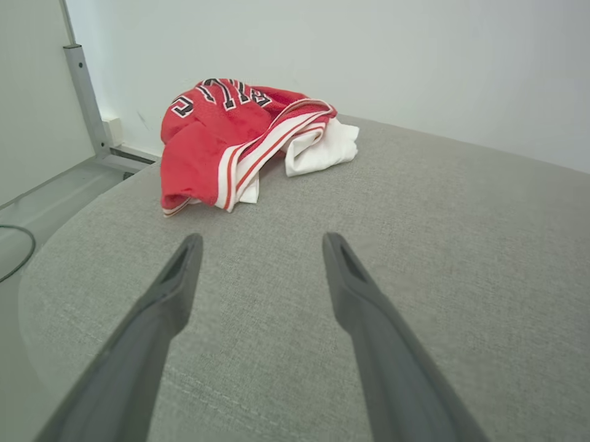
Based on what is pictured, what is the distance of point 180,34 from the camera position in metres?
0.704

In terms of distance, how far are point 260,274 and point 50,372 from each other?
0.529ft

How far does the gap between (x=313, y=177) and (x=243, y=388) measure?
0.723 feet

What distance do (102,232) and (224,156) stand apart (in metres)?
0.135

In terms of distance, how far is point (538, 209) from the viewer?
12.42 inches

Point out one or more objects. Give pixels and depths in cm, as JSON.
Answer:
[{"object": "metal post", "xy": [85, 98], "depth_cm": 76.2}]

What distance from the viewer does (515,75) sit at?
564 millimetres

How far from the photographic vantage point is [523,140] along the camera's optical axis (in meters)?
0.606

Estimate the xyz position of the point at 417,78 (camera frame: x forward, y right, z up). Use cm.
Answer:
(61.1, 23.7, 27.7)

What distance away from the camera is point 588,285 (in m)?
0.241

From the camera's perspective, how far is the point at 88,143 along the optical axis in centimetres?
81.6

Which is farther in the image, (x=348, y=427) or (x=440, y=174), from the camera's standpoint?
(x=440, y=174)

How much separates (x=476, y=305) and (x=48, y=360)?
305mm

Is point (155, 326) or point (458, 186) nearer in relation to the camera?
point (155, 326)

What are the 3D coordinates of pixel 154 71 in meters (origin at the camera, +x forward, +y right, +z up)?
(0.771, -0.378, 0.407)

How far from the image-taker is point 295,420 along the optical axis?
16.4cm

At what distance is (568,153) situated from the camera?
592mm

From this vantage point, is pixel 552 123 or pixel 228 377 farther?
pixel 552 123
